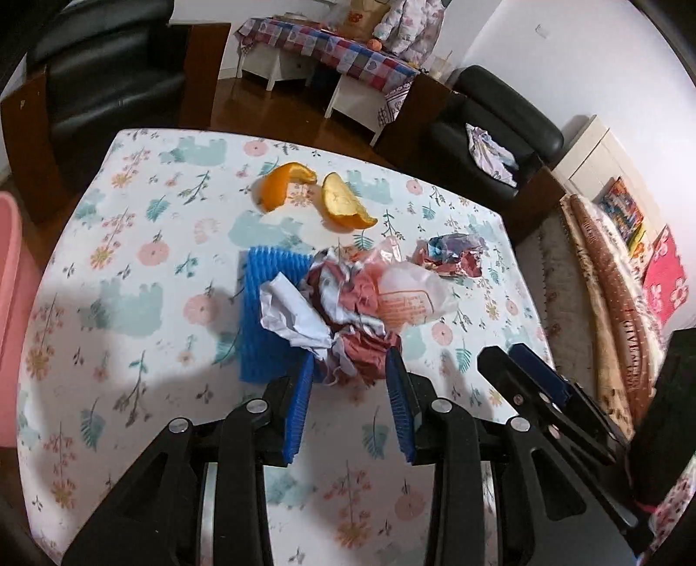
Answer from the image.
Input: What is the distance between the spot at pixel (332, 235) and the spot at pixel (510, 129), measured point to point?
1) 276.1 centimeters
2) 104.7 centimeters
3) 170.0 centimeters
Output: 3
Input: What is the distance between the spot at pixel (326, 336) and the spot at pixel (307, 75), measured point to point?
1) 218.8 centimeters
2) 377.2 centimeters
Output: 1
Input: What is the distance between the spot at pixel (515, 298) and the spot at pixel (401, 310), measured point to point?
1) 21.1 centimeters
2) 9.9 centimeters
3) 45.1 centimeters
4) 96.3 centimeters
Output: 1
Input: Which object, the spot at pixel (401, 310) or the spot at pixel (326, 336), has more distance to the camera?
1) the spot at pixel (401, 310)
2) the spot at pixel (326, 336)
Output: 1
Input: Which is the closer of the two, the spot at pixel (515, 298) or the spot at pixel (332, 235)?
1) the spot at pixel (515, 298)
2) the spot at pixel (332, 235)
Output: 2
